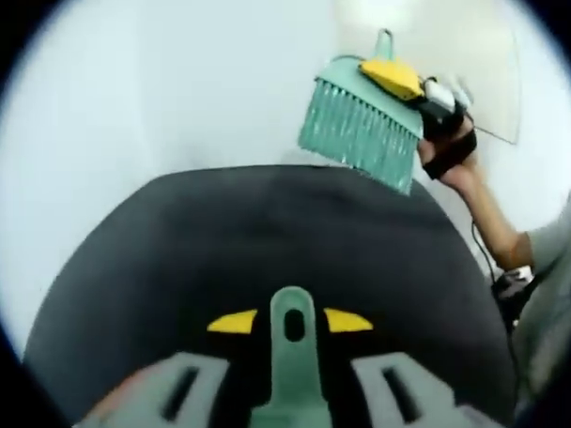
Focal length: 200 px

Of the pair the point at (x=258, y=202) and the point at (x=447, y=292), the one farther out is the point at (x=258, y=202).
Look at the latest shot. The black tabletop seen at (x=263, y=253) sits 21.2 cm from the camera.
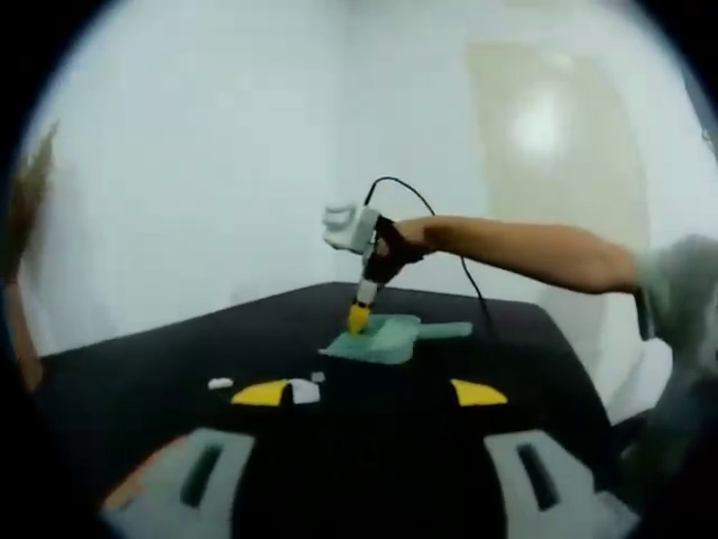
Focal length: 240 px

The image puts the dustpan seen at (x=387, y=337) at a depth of 32.8 cm.
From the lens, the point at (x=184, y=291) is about 37.6 cm away.
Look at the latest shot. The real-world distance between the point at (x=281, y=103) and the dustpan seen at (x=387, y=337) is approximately 68.0 cm.
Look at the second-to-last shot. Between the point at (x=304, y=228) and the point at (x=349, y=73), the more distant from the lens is the point at (x=304, y=228).
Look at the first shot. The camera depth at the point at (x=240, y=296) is 16.8 cm.
